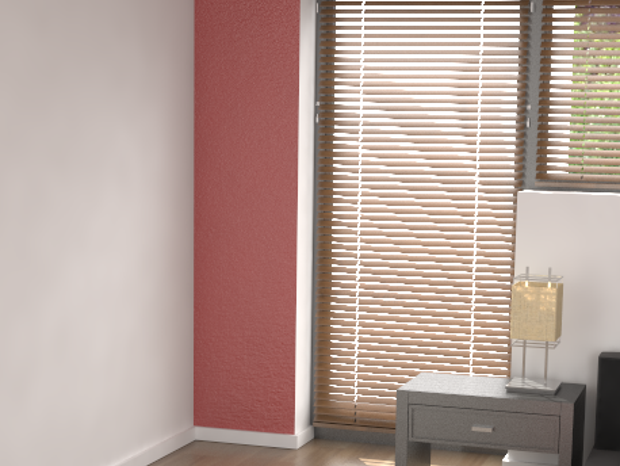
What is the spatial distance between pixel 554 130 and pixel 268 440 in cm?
189

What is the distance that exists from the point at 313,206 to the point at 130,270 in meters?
0.98

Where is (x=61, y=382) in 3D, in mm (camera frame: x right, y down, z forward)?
(-916, 556, 4516)

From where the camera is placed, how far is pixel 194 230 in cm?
554

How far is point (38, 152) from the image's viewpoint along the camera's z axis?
4.33 m

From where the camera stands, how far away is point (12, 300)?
4.21 metres

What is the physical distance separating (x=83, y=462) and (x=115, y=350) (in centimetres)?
48

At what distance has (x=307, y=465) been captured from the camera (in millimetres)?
5150

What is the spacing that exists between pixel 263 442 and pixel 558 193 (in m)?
1.77

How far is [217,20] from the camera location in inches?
214

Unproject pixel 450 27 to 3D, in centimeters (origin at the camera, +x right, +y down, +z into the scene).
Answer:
(61, -89, 526)

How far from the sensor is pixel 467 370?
5.33 metres

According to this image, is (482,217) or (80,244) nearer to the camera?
(80,244)

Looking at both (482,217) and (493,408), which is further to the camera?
(482,217)

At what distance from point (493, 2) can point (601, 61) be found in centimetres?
54

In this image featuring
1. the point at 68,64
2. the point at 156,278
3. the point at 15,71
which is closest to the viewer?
the point at 15,71

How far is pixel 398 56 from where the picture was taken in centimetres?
541

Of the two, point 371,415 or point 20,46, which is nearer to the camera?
point 20,46

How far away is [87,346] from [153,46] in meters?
1.30

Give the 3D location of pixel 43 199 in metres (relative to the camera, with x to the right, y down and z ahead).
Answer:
(-0.94, -0.11, 4.37)

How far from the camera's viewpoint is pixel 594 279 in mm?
4842

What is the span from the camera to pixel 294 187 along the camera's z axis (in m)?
5.36

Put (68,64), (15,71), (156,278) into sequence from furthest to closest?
(156,278)
(68,64)
(15,71)
